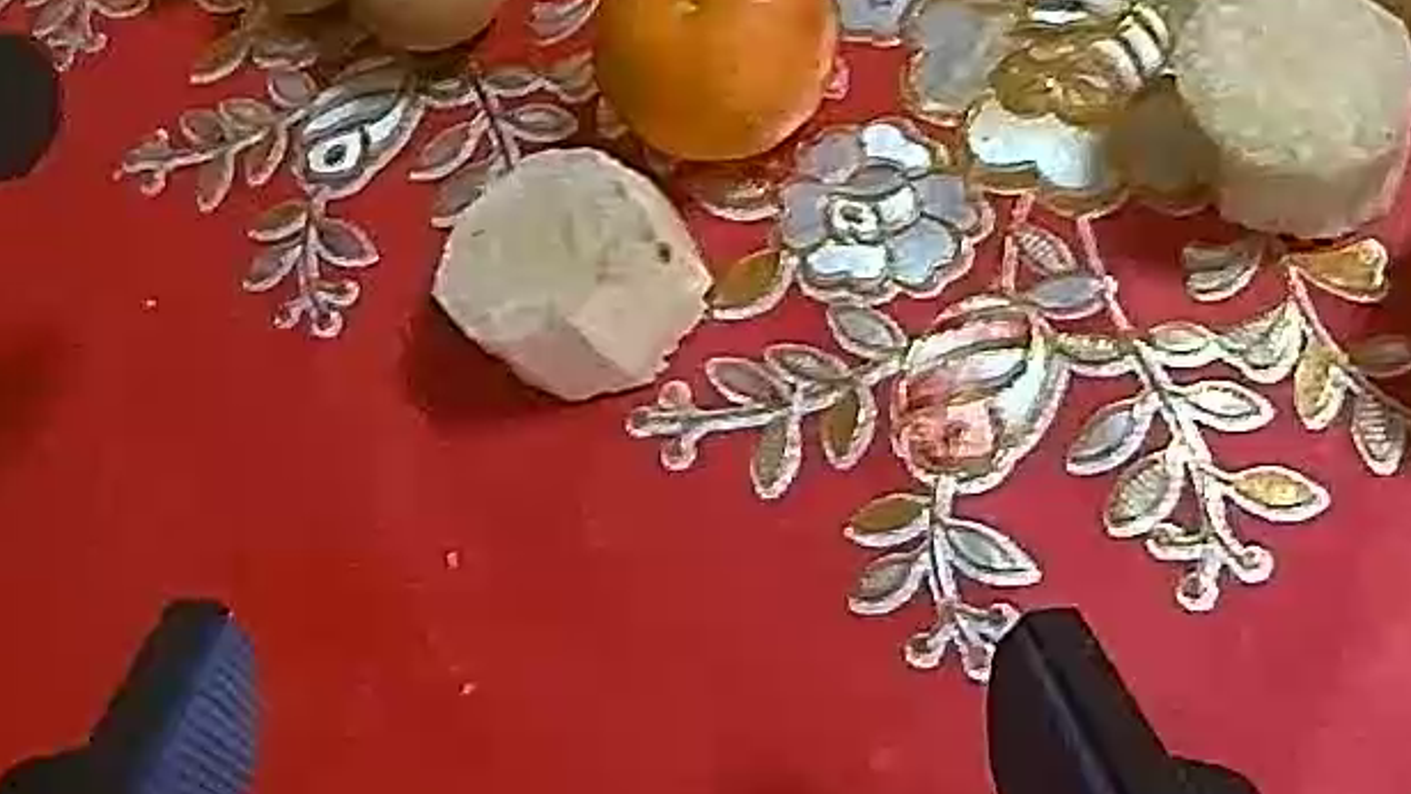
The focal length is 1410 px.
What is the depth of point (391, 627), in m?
0.185
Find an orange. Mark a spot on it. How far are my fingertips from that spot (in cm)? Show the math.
Where the fingertips would meet: at (627, 642), depth ~ 12.9 cm
Orange: at (716, 37), depth ~ 17.9 cm
Ahead = object depth - fingertip depth = 17.9 - 12.9 = 5.0 cm
Right of the fingertips ~ 1.2 cm
Down from the fingertips ~ -6.4 cm
Distance = sqrt(ahead**2 + right**2 + down**2) = sqrt(5.0**2 + 1.2**2 + (-6.4)**2) = 8.2 cm
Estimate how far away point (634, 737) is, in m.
0.170
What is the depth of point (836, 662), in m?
0.166
